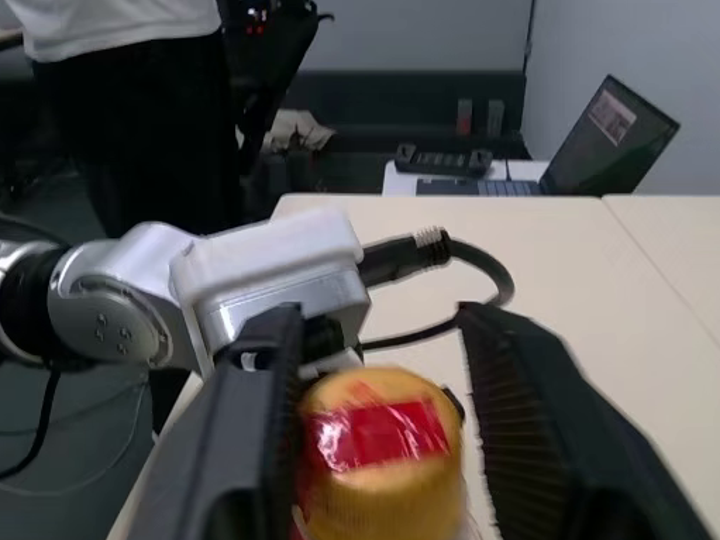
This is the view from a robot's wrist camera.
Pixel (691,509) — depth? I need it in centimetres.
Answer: 6 cm
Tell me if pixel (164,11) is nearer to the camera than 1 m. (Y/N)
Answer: Y
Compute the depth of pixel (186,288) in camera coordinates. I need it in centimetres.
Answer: 14 cm
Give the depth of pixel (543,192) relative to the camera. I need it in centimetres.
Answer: 105 cm
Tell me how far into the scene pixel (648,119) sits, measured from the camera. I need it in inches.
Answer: 33 in
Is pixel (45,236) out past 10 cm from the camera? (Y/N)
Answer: Y
